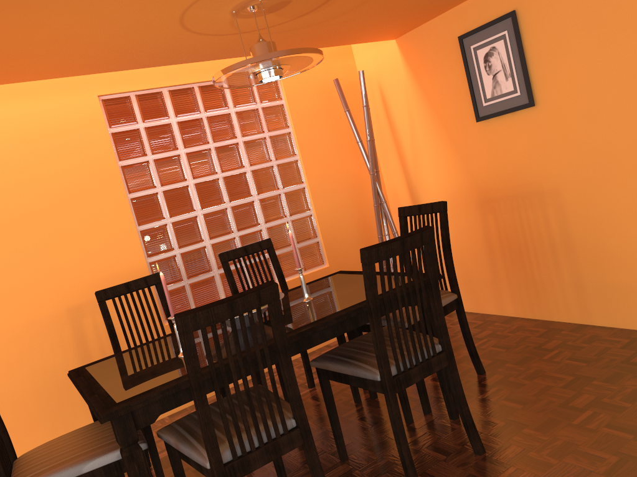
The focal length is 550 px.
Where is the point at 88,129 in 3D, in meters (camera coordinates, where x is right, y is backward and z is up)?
(-1.17, -2.80, 0.55)

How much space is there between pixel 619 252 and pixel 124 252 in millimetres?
2399

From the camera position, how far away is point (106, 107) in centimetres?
287

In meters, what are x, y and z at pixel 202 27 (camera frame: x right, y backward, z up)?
(-0.46, -2.17, 0.83)

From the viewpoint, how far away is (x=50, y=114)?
2711 millimetres

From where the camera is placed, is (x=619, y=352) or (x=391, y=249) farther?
(x=619, y=352)

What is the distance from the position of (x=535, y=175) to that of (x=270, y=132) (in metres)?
1.53

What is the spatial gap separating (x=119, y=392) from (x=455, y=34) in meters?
2.41

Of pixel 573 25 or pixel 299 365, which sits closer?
pixel 573 25

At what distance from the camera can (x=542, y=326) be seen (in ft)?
9.38

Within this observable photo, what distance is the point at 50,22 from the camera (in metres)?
1.74

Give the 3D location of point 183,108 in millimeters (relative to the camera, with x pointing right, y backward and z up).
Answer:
(-752, -3073, 725)

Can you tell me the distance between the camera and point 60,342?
2.70m

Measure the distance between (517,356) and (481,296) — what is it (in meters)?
0.74

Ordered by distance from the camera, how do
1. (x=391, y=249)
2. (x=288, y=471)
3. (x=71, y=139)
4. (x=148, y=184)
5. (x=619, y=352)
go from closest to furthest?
(x=391, y=249), (x=288, y=471), (x=619, y=352), (x=71, y=139), (x=148, y=184)

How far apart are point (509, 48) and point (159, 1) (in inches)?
66.3

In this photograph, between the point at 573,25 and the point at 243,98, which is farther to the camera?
the point at 243,98

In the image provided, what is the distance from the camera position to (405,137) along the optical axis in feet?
11.4

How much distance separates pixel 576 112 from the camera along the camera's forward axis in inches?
97.9

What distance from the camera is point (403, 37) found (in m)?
3.25

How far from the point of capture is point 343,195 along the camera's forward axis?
3.58 metres

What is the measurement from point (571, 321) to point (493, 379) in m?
0.70

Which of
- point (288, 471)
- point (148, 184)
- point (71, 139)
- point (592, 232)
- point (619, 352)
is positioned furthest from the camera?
point (148, 184)
